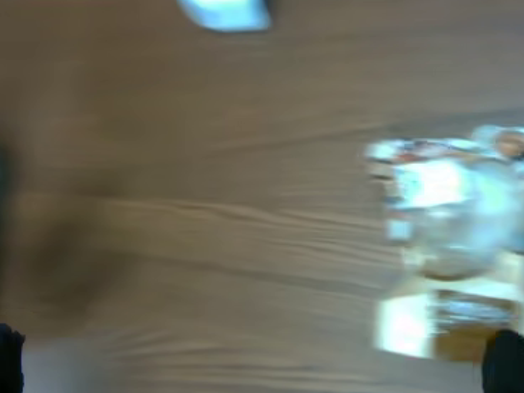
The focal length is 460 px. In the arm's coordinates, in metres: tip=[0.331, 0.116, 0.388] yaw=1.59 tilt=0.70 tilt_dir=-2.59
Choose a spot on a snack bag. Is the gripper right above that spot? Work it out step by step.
Snack bag: pixel (453, 205)
Where the gripper would land: (421, 278)
Error right in the picture ≈ 0.032 m
Error up in the picture ≈ 0.065 m
Picture right, in the arm's axes = (cos(yaw), sin(yaw)) = (cos(1.59), sin(1.59)) = (-0.019, 1.000)
Picture up, in the arm's axes = (-sin(yaw), cos(yaw)) = (-1.000, -0.019)
Move = error right * picture right + error up * picture up = 0.032 * (-0.019, 1.000) + 0.065 * (-1.000, -0.019) = (-0.066, 0.031) m
Target = tip + move = (0.331, 0.116) + (-0.066, 0.031) = (0.265, 0.147) m
Length of the move = sqrt((-0.066)^2 + 0.031^2) = 0.073 m
Lined up (within 0.02 m)? 0.073 >= 0.02, so no
